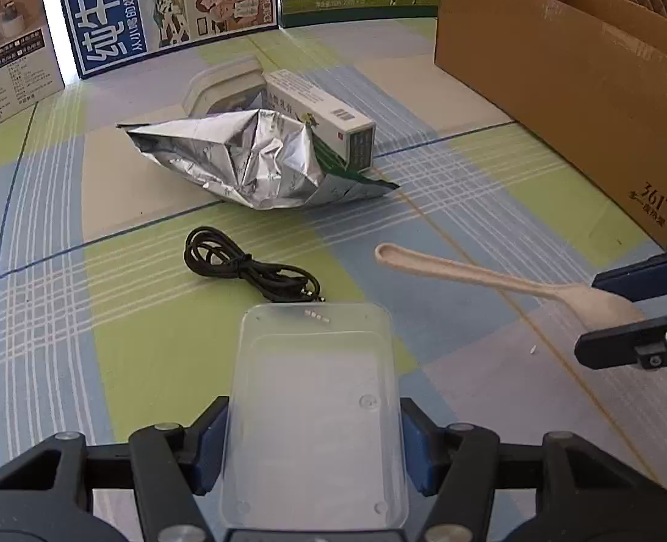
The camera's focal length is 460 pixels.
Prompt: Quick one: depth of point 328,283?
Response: about 0.253 metres

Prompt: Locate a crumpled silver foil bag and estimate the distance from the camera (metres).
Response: 258,158, 0.287 metres

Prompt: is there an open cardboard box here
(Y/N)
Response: Y

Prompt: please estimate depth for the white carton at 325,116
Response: about 0.309 metres

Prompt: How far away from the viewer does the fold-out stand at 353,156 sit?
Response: not in this picture

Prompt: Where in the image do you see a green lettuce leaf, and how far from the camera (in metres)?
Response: not in frame

